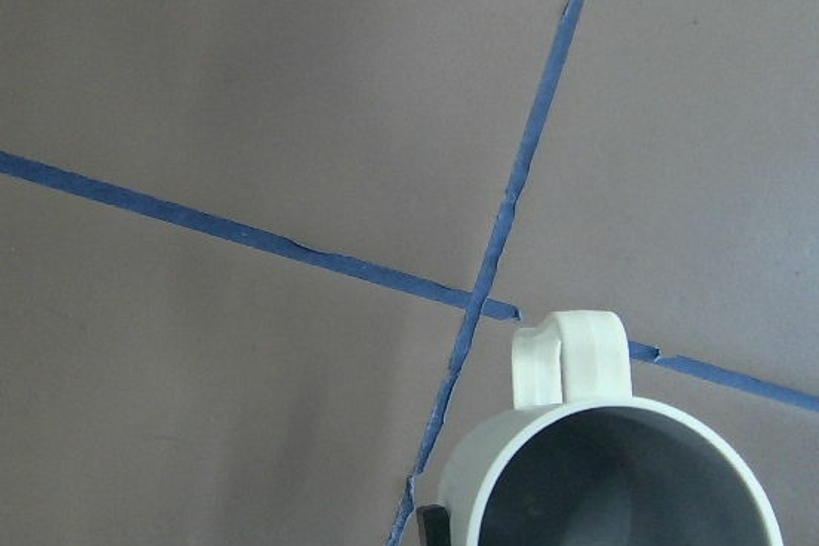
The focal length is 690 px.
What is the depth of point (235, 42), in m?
0.335
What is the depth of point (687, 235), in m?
0.409
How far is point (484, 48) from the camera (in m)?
0.362
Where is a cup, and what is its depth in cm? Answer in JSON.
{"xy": [613, 527], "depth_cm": 21.7}
